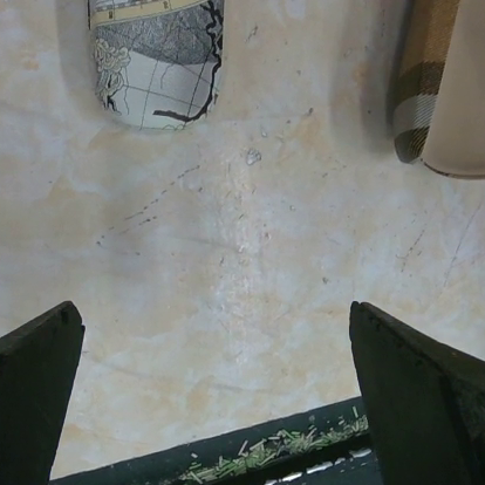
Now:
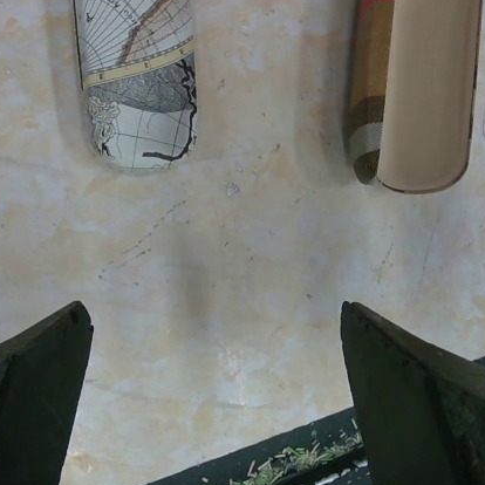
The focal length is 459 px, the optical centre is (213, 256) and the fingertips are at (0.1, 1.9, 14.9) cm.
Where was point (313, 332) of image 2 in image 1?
[324, 319]
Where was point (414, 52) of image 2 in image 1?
out of view
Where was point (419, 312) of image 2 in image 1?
[442, 305]
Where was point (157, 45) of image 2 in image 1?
out of view
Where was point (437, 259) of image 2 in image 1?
[470, 250]
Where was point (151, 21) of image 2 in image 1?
out of view
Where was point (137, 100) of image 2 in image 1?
[152, 47]
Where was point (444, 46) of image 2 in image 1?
out of view
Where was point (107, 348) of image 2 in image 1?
[101, 320]
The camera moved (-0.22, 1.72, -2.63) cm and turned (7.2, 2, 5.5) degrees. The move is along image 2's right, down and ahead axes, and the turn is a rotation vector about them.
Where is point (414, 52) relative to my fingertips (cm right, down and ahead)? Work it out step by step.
In image 1: out of view, so can't triangulate
Depth ≈ 30.4 cm
Right of the camera ≈ 13.5 cm
Down from the camera ≈ -13.7 cm
From the fingertips = (right, down, depth) − fingertips = (13.5, -13.7, 30.4) − (0.1, 1.9, 14.9) = (13.4, -15.6, 15.5) cm
Between the fingers? no
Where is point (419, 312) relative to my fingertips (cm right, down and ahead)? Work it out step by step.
In image 1: (442, 305)
Lens distortion: small
Corrected for the turn = (442, 305) rotated by (-7.2, -2, -5.5) degrees = (433, 341)
Disparity in y = 341 − 312 = 29 px
Pixels from centre = 341 − 256 = 85 px
Depth = (focal length × move down − pixels from centre × move ahead) / disparity = (459 × 1.72 − 85 × (-2.63)) / 29 = (789.48 − (-223.55)) / 29 = 1013.03 / 29 = 34.9 cm
Right of the camera ≈ 15.8 cm
Down from the camera ≈ 4.3 cm
From the fingertips = (right, down, depth) − fingertips = (15.8, 4.3, 34.9) − (0.1, 1.9, 14.9) = (15.7, 2.4, 20.0) cm
Between the fingers? no
